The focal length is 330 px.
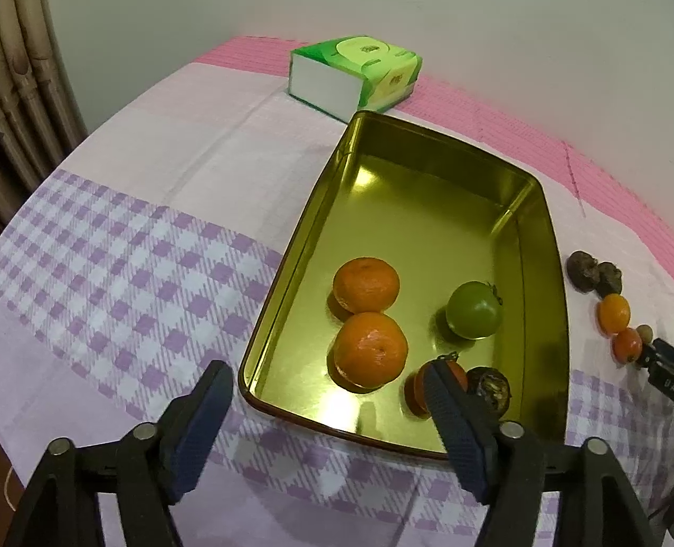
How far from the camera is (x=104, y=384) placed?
0.501ft

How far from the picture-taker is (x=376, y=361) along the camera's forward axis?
160 millimetres

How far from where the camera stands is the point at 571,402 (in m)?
0.19

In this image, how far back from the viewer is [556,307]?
0.18 m

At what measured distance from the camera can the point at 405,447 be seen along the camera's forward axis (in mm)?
122

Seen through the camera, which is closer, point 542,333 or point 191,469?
point 191,469

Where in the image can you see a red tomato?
[417, 389]

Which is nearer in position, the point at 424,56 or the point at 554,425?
the point at 554,425

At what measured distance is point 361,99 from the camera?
28.6 cm

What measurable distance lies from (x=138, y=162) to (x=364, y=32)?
0.38 meters

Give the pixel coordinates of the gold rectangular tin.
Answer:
(550,259)

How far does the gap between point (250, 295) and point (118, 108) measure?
0.86 metres

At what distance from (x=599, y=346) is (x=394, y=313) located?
0.21 meters

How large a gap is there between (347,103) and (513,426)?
311mm

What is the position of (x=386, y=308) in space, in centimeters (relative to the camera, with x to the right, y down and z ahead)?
(2.9, 2.1, 19.0)

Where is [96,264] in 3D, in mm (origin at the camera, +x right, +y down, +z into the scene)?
(-177, -8, 192)

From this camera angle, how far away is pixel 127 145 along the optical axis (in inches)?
10.22

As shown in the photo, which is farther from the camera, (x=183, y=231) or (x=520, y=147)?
(x=520, y=147)

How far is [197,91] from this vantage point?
32.2 cm
